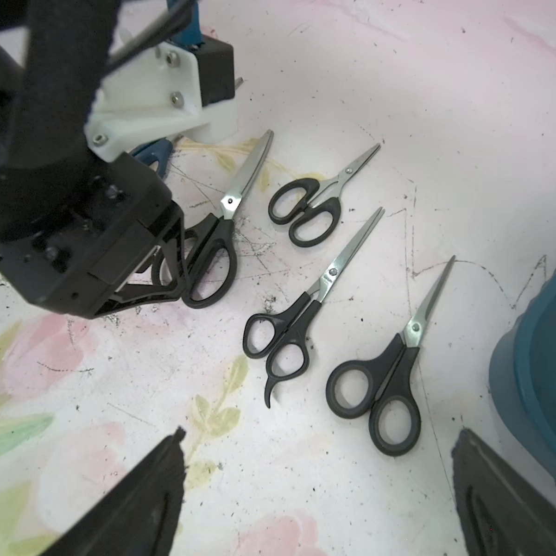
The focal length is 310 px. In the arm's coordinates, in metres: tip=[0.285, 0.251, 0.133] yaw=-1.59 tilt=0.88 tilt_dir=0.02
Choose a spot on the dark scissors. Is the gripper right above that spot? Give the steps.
Dark scissors: at (308, 207)
Going straight down, the gripper lands at: (324, 433)
Offset right in the picture ~ -0.012 m
Offset up in the picture ~ 0.159 m
Picture right, in the arm's axes = (cos(yaw), sin(yaw)) = (cos(-1.59), sin(-1.59)) = (-0.019, -1.000)
Picture up, in the arm's axes = (-sin(yaw), cos(yaw)) = (1.000, -0.019)
Move = offset right * picture right + offset up * picture up = -0.012 * (-0.019, -1.000) + 0.159 * (1.000, -0.019) = (0.159, 0.009) m
Target = tip + move = (0.285, 0.251) + (0.159, 0.009) = (0.444, 0.260) m
Length of the move = sqrt(0.159**2 + 0.009**2) = 0.159 m
Lined up (within 0.02 m)? 0.159 >= 0.02, so no
